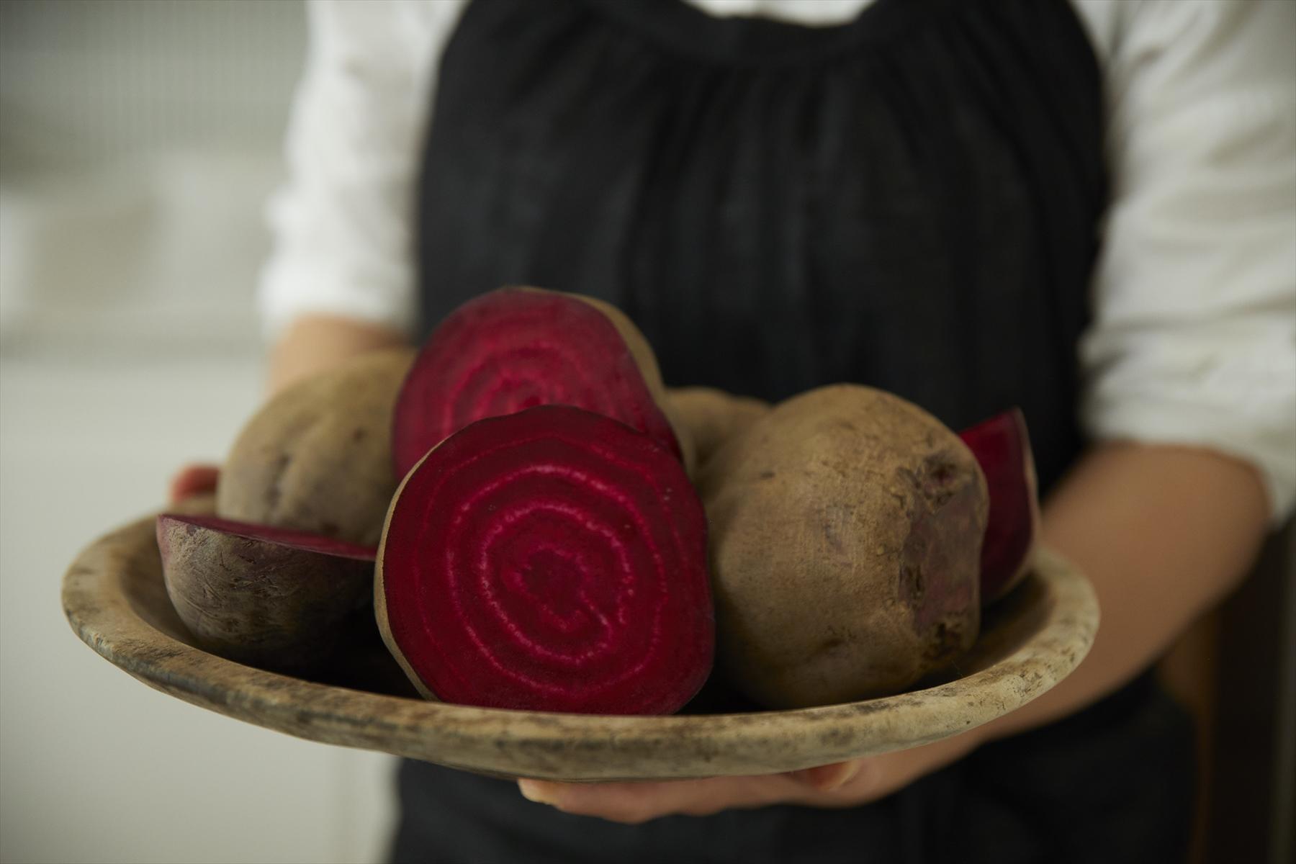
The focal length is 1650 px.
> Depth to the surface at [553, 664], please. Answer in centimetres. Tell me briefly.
55.8cm, roughly.
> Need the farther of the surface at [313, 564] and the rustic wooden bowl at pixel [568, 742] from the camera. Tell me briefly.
The surface at [313, 564] sits farther back.
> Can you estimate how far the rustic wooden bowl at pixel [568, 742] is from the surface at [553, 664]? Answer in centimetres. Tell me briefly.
They're about 7.0cm apart.
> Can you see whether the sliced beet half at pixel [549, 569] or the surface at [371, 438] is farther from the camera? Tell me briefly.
The surface at [371, 438].
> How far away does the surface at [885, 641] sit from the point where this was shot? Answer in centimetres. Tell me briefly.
It's roughly 57.8cm from the lens.
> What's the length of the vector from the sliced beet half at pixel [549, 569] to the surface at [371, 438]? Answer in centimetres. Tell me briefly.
Roughly 15.6cm in a straight line.
